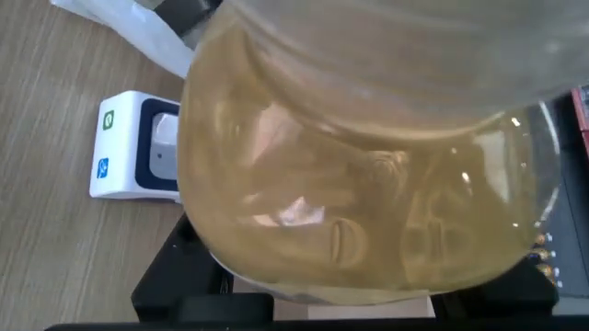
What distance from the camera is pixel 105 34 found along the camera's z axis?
0.325m

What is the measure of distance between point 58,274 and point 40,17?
0.237m

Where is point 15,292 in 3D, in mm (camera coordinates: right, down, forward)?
(-218, 101, 232)

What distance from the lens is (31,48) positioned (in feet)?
0.882

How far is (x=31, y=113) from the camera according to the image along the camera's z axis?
0.857ft

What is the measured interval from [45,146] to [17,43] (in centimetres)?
9.3

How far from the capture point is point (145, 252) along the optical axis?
12.50 inches

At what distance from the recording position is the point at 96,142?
294 mm

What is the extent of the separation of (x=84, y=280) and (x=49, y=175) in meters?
0.101

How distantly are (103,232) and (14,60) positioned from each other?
0.170m

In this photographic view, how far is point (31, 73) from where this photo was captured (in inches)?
10.48

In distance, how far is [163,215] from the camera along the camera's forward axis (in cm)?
34.2

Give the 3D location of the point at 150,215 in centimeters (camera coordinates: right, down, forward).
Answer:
(-16.0, 5.7, 33.1)

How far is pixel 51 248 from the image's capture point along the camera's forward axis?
256 mm

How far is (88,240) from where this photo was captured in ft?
0.917

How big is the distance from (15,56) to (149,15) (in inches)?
4.72

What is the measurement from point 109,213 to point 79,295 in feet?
0.250

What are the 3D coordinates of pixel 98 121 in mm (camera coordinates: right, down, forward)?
(-197, -43, 299)
